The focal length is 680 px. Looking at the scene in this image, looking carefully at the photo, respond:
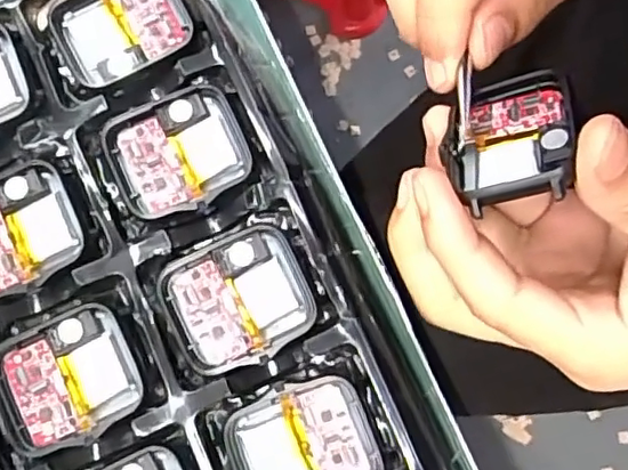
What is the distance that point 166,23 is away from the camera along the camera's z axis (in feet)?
0.75

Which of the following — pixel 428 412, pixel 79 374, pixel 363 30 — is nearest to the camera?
pixel 79 374

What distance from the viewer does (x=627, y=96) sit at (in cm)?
41.5

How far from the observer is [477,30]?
205 millimetres

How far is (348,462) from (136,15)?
0.16 metres

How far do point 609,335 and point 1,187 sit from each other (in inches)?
7.56

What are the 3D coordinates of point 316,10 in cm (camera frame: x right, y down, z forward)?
(0.5, -35.2, 106.0)

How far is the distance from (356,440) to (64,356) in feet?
0.31

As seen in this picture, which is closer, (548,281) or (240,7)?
(548,281)

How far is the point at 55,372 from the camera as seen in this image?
21.2cm

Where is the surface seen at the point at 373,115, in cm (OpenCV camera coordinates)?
(9.1, -18.1, 102.5)

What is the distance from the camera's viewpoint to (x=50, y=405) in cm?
21.0

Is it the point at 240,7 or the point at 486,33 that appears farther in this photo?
the point at 240,7

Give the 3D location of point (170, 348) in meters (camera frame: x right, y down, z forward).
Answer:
(-0.044, 0.035, 0.212)

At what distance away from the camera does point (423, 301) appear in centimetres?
22.3

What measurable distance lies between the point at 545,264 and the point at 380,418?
3.06 inches

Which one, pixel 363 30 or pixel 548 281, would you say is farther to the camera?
pixel 363 30

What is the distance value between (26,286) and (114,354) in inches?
1.35

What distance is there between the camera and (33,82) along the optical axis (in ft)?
0.74

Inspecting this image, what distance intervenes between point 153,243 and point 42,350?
0.05 meters

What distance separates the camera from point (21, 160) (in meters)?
0.22

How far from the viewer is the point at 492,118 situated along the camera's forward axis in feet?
0.66

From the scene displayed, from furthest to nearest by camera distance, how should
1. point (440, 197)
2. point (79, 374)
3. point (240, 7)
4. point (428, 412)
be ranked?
point (240, 7) → point (428, 412) → point (79, 374) → point (440, 197)
